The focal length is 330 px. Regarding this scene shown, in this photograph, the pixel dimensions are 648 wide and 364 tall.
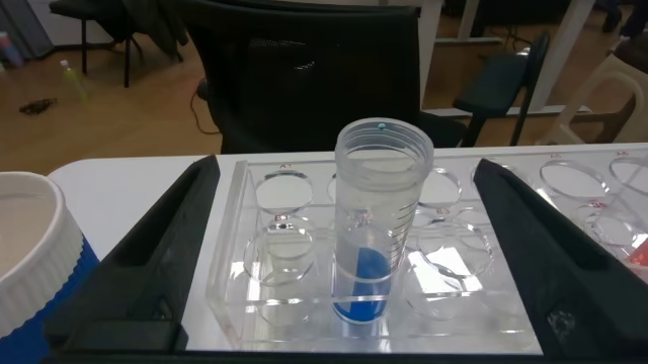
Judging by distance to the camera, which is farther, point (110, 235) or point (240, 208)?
point (110, 235)

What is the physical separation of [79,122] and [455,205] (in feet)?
6.453

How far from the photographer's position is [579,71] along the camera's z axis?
1934mm

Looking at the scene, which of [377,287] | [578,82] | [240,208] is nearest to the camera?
[377,287]

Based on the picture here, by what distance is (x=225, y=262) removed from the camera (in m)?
0.132

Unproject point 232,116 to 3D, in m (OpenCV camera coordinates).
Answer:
(-0.171, -0.127, 0.650)

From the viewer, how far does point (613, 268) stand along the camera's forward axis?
7.9cm

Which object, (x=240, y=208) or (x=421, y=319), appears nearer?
(x=240, y=208)

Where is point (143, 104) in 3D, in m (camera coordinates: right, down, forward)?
(-0.952, -0.414, 1.767)

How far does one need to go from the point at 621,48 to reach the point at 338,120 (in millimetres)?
1179

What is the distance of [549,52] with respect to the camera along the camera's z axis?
1.405 metres

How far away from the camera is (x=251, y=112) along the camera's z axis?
599 millimetres

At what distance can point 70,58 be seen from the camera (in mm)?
2258

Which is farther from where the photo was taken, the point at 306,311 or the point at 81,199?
the point at 81,199

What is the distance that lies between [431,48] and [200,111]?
1.155m

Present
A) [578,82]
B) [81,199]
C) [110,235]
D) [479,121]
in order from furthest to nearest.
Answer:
1. [578,82]
2. [479,121]
3. [81,199]
4. [110,235]

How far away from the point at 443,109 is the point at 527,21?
1630mm

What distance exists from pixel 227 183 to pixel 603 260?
23.3 centimetres

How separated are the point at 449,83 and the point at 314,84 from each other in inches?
65.61

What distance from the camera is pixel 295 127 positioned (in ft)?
1.813

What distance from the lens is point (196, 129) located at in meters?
1.579

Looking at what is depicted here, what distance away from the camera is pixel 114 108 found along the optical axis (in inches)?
68.74

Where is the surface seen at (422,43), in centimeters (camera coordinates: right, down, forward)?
(43.1, -56.5, 134.5)
